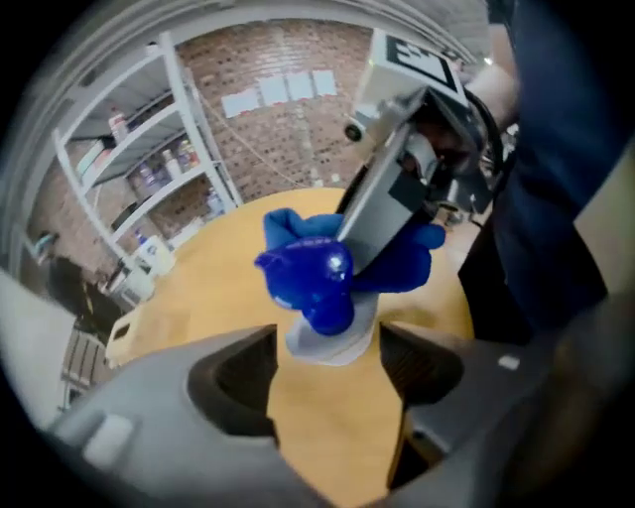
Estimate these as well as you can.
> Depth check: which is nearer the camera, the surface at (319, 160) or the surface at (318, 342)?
the surface at (318, 342)
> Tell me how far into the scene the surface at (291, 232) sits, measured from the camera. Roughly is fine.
about 11 cm
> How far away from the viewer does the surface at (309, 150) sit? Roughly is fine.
about 140 cm
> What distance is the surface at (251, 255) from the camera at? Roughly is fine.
about 35 cm
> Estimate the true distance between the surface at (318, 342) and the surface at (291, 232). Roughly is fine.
about 9 cm
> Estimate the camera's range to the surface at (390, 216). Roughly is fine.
about 9 cm
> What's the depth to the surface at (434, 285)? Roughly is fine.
about 20 cm
